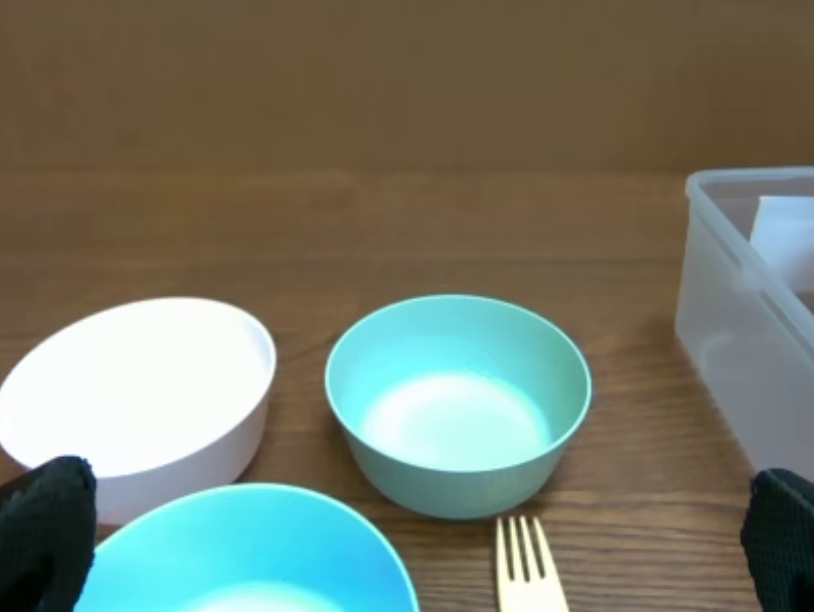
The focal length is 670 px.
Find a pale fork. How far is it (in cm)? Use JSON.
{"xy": [530, 592], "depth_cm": 25.5}
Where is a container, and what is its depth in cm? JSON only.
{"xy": [772, 222], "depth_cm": 37.5}
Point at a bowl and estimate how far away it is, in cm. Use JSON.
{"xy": [457, 379], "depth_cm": 35.5}
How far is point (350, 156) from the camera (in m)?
0.605
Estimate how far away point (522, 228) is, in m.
0.519
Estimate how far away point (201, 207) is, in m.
0.547
